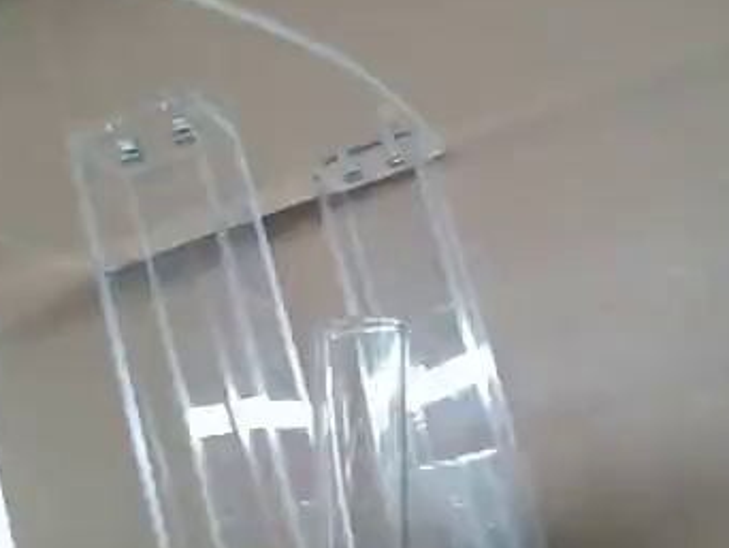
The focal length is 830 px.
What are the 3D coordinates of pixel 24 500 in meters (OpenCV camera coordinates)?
(-0.154, 0.103, 0.374)

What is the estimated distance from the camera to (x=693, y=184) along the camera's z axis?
320 millimetres

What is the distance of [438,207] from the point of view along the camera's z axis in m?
0.346

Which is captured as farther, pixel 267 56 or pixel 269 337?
pixel 267 56

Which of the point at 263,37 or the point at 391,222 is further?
the point at 263,37

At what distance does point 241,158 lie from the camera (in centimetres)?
37.4

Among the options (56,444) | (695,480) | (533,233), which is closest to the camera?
(695,480)

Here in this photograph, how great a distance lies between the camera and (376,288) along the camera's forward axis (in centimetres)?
34.7

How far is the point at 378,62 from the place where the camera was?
365mm

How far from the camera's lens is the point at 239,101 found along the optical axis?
14.94 inches

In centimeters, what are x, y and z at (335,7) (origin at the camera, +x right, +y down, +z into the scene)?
(-1.2, -11.5, 37.5)

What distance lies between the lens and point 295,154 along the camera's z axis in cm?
36.7

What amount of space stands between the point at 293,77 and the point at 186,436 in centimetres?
16.3

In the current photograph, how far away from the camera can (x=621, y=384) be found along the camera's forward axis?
0.314 metres

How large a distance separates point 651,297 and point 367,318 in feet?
0.375

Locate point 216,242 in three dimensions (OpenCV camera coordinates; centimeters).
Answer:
(-6.4, -1.3, 36.9)

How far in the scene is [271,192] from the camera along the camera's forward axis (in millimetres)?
367

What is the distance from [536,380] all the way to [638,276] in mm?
57

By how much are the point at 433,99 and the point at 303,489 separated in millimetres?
172

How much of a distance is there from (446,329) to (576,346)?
0.173 ft

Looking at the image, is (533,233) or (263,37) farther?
(263,37)

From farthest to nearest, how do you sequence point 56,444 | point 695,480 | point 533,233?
1. point 56,444
2. point 533,233
3. point 695,480

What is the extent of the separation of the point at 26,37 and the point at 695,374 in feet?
1.126
